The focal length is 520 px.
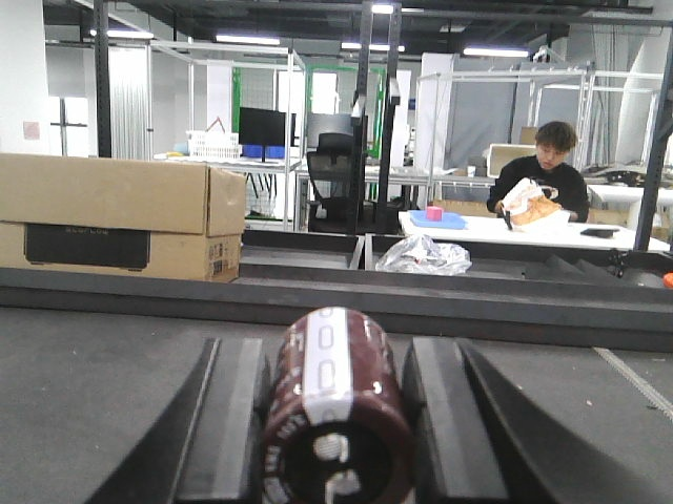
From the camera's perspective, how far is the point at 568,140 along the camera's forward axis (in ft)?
7.566

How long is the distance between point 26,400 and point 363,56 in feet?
4.593

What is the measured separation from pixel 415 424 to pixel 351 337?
24mm

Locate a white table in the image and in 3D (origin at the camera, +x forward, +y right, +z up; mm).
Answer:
(474, 229), at (2001, 533, 21)

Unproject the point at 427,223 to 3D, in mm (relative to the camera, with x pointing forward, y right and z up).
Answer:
(2075, 365, 47)

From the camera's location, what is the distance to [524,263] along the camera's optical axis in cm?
178.0

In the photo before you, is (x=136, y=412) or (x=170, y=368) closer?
(x=136, y=412)

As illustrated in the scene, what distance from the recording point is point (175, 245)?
0.963 m

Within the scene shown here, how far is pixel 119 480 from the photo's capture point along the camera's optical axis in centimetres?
7.0

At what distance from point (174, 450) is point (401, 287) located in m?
1.072

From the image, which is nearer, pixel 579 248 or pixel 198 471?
pixel 198 471

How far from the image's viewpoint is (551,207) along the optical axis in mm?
1946

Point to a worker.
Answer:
(546, 177)

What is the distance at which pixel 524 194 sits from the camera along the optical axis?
77.90 inches

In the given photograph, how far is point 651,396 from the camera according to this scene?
2.461ft

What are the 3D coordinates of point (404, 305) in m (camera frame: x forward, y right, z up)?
(0.918, 0.121, -0.124)

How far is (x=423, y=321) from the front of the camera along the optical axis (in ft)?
3.023

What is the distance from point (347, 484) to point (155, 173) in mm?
931

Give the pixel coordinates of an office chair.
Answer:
(334, 162)

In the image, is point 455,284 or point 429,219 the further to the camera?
point 429,219
